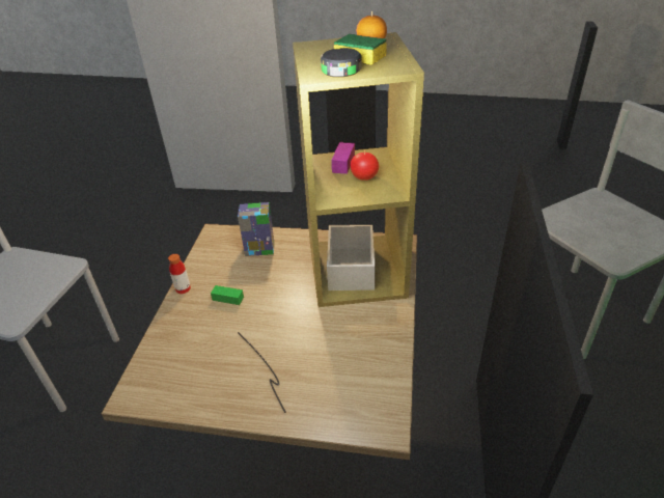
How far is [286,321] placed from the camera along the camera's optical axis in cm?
144.4

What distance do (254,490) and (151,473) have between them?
0.382 m

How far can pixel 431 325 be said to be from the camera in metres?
2.372

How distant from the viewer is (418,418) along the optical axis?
2.008m

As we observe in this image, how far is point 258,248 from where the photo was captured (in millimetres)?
1651

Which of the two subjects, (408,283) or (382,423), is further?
(408,283)

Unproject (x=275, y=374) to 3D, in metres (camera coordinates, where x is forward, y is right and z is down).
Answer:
(1.301, -0.139, 0.308)

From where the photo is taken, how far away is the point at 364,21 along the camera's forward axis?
120.0 cm

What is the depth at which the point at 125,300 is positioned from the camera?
101.23 inches

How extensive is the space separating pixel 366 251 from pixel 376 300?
0.659ft

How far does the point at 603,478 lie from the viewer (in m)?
1.813

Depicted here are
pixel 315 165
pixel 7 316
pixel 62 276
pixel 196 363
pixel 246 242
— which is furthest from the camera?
pixel 62 276

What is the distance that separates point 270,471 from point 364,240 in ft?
2.956

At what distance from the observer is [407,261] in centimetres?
141.1

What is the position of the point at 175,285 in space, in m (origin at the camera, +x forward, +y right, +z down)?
(1.527, -0.456, 0.108)

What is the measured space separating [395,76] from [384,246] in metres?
0.661

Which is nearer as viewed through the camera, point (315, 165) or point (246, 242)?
point (315, 165)
